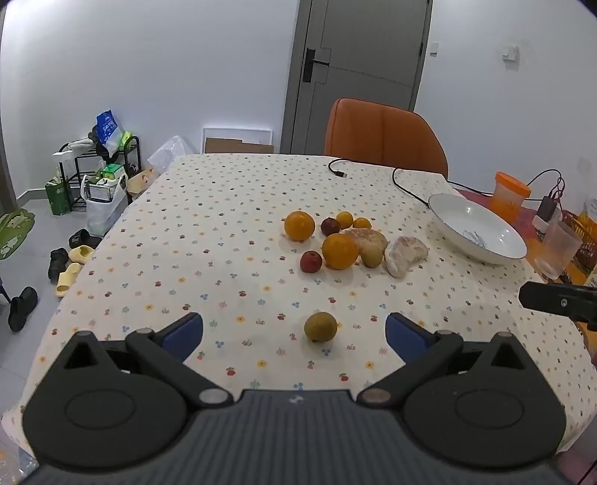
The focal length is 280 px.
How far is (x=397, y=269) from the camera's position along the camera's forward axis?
31.1cm

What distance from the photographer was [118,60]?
1.23 meters

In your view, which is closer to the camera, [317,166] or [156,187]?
[156,187]

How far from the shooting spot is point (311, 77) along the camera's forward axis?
4.914 ft

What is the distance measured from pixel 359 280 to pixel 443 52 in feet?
5.72

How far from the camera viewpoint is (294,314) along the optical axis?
25.2 centimetres

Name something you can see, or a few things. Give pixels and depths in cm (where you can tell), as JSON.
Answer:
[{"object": "tablecloth", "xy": [194, 239], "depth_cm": 32.6}, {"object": "red plum", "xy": [310, 261], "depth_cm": 29.6}, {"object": "dark plum", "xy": [330, 226]}, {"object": "green fruit", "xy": [372, 256], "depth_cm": 31.8}]

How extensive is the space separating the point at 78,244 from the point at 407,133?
1744 millimetres

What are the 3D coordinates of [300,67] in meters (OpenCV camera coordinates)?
(0.029, -1.123, 1.452)

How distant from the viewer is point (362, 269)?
319mm

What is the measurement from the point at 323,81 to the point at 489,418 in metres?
1.84

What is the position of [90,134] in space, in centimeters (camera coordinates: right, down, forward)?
(-140.6, -78.6, 139.5)

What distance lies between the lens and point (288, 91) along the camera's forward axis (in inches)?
60.55

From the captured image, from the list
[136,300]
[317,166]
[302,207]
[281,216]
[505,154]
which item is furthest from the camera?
[505,154]

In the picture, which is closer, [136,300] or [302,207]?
[136,300]

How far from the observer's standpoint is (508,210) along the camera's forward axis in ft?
1.67

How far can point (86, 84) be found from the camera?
125.6cm

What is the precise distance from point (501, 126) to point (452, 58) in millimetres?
613
